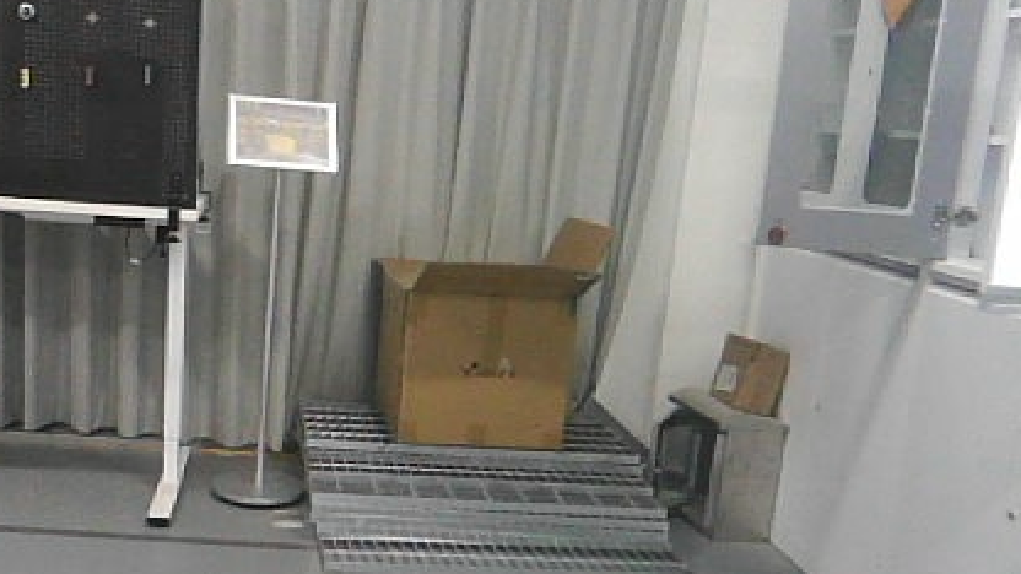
- Planning a pinch grasp: is the cardboard box at x=749, y=376 narrower than the 0.1 m finger gap?
- no
- Tell me how far into the scene the cardboard box at x=749, y=376 sits, measured from the camera.
- around 3.4 m
